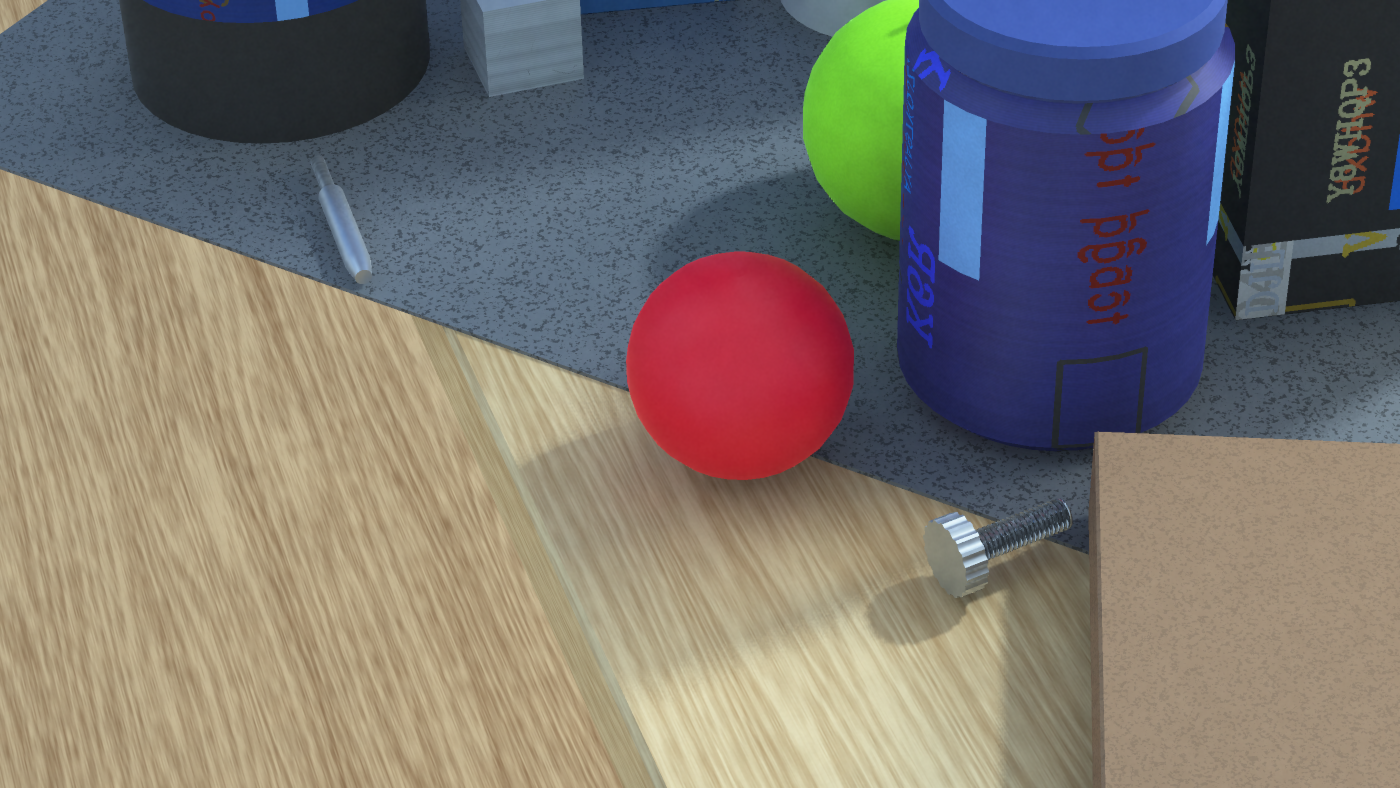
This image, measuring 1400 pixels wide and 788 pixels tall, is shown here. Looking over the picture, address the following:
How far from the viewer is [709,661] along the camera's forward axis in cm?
70.3

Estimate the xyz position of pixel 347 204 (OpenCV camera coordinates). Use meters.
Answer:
(-0.096, -0.052, 0.837)

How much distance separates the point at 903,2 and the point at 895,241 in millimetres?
65

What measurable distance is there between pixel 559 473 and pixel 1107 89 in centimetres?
16.8

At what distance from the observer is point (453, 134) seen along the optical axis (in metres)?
0.873

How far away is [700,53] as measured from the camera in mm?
904

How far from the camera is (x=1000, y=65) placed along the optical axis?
691mm

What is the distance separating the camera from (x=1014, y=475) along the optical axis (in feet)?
2.463

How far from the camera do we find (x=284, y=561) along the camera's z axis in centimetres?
214.5

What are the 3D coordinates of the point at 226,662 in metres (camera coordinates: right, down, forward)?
(-0.319, 0.181, 2.066)

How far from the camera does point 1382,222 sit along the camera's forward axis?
785mm

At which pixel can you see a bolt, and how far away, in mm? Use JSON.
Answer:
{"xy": [974, 548], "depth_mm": 705}

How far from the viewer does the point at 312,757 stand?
199.4 cm

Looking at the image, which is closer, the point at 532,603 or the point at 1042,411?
the point at 1042,411

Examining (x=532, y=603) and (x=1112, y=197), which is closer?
(x=1112, y=197)

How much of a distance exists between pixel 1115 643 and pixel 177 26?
33.9 centimetres

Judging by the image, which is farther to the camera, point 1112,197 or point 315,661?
point 315,661

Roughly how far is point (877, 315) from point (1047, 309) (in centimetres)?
8.7
